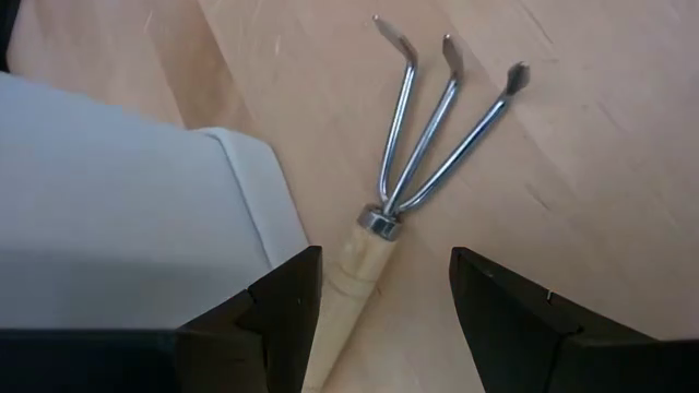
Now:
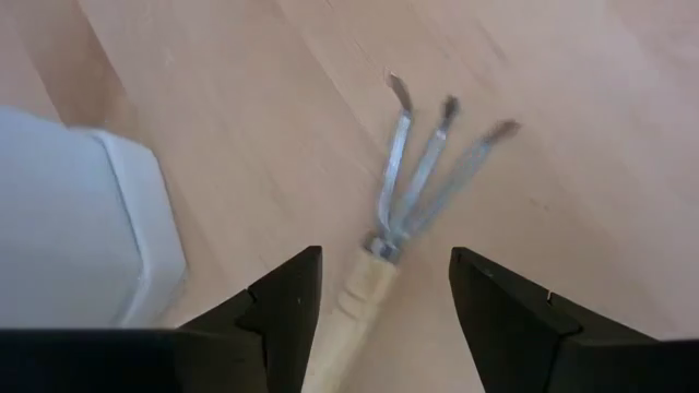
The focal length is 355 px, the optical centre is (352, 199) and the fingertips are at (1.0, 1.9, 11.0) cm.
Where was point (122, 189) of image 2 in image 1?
[242, 186]
